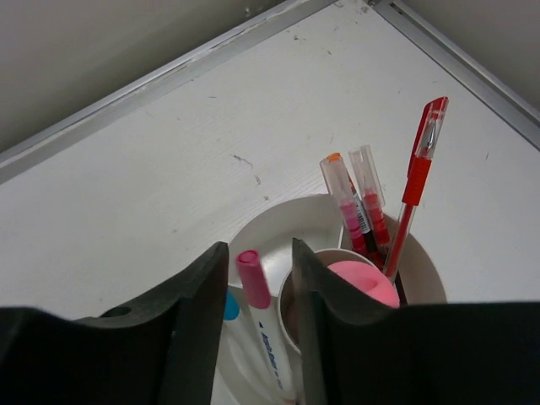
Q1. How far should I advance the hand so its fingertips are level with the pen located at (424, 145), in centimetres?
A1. 7.5

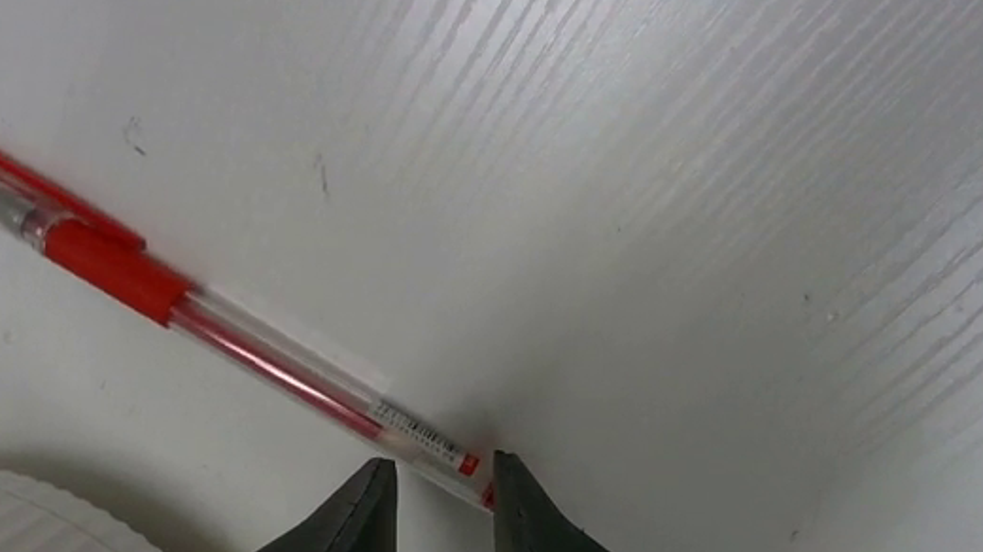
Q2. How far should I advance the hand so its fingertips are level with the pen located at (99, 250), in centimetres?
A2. 4.2

